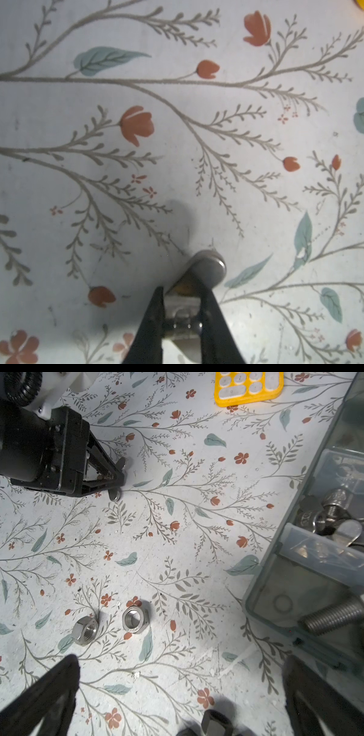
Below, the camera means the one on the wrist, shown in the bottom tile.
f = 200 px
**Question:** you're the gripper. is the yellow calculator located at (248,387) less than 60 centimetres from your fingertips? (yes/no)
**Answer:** Yes.

